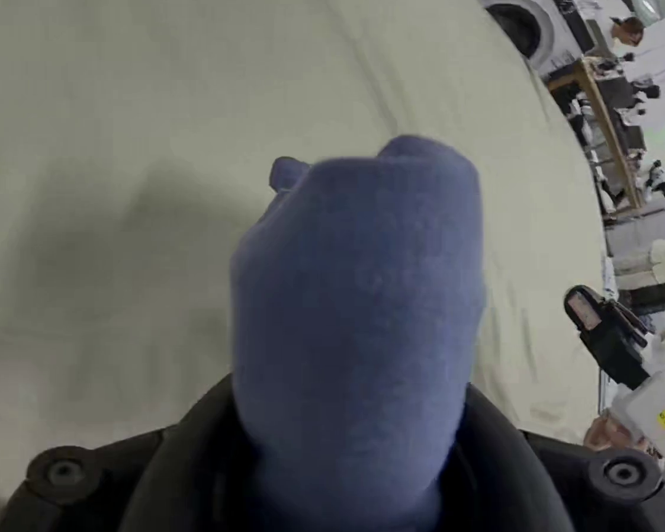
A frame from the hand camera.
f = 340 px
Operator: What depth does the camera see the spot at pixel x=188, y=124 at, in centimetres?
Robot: 18.3 centimetres
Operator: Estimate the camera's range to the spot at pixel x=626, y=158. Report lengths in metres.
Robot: 1.449 metres
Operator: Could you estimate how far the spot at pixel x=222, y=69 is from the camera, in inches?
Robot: 7.8 inches
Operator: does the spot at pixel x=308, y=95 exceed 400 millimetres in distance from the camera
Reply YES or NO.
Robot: NO
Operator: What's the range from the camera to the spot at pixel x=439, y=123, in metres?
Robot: 0.364 metres
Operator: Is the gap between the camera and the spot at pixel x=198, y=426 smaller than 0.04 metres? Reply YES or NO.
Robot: NO
